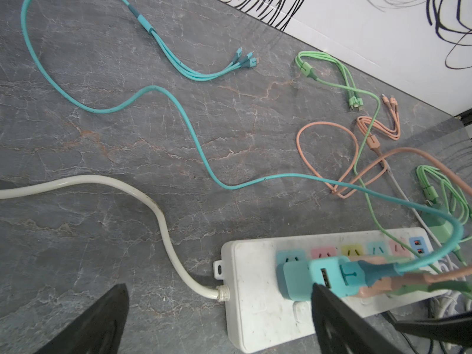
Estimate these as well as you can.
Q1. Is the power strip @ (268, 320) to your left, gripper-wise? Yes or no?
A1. no

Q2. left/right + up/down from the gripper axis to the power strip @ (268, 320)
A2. It's 0.04 meters to the right and 0.08 meters down.

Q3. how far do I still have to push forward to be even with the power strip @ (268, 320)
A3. Close to 0.04 meters.

